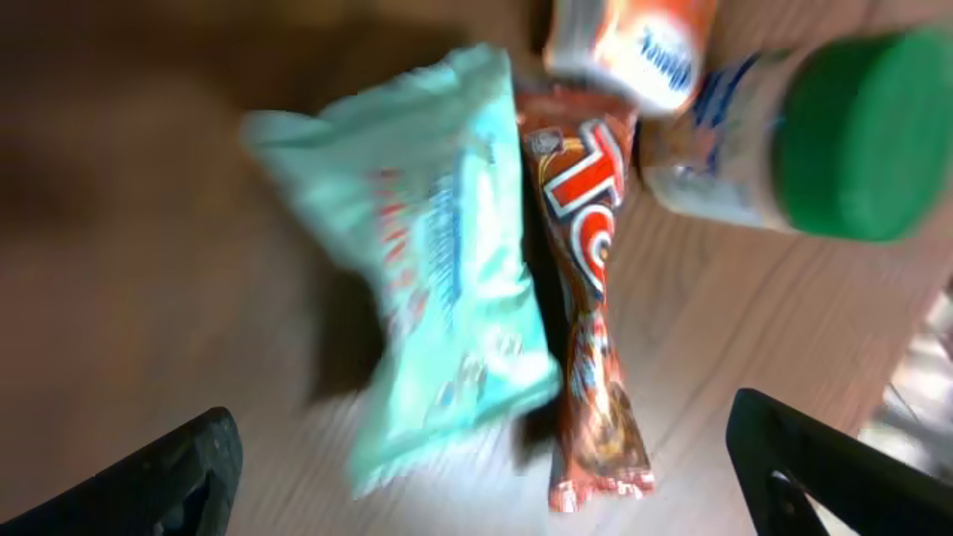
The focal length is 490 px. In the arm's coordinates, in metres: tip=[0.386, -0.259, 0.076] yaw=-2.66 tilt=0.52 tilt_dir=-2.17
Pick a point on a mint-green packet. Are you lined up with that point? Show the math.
Mint-green packet: pixel (447, 283)
Where the gripper would land: (388, 353)
Gap right in the picture ~ 0.019 m
Gap up in the picture ~ 0.019 m
Picture right, in the arm's axes = (cos(yaw), sin(yaw)) = (cos(-2.66), sin(-2.66)) = (-0.886, -0.463)
Picture up, in the arm's axes = (-sin(yaw), cos(yaw)) = (0.463, -0.886)
Move = gap right * picture right + gap up * picture up = 0.019 * (-0.886, -0.463) + 0.019 * (0.463, -0.886) = (-0.008, -0.026) m
New position = tip + move = (0.386, -0.259) + (-0.008, -0.026) = (0.378, -0.285) m
Length of the move = sqrt((-0.008)**2 + (-0.026)**2) = 0.027 m
Lined up (within 0.02 m)? 0.027 >= 0.02, so no
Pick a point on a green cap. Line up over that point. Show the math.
Green cap: pixel (804, 142)
Where the gripper would land: (388, 353)
Gap right in the picture ~ 0.124 m
Gap up in the picture ~ 0.063 m
Picture right, in the arm's axes = (cos(yaw), sin(yaw)) = (cos(-2.66), sin(-2.66)) = (-0.886, -0.463)
Picture up, in the arm's axes = (-sin(yaw), cos(yaw)) = (0.463, -0.886)
Move = gap right * picture right + gap up * picture up = 0.124 * (-0.886, -0.463) + 0.063 * (0.463, -0.886) = (-0.081, -0.113) m
New position = tip + move = (0.386, -0.259) + (-0.081, -0.113) = (0.305, -0.372) m
Length of the move = sqrt((-0.081)**2 + (-0.113)**2) = 0.139 m
Already lined up (within 0.02 m)? 0.139 >= 0.02, so no
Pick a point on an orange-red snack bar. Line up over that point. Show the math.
Orange-red snack bar: pixel (588, 298)
Where the gripper would land: (388, 353)
Gap right in the picture ~ 0.075 m
Gap up in the picture ~ 0.008 m
Picture right, in the arm's axes = (cos(yaw), sin(yaw)) = (cos(-2.66), sin(-2.66)) = (-0.886, -0.463)
Picture up, in the arm's axes = (-sin(yaw), cos(yaw)) = (0.463, -0.886)
Move = gap right * picture right + gap up * picture up = 0.075 * (-0.886, -0.463) + 0.008 * (0.463, -0.886) = (-0.063, -0.042) m
New position = tip + move = (0.386, -0.259) + (-0.063, -0.042) = (0.323, -0.301) m
Length of the move = sqrt((-0.063)**2 + (-0.042)**2) = 0.076 m
Already lined up (within 0.02 m)? 0.076 >= 0.02, so no
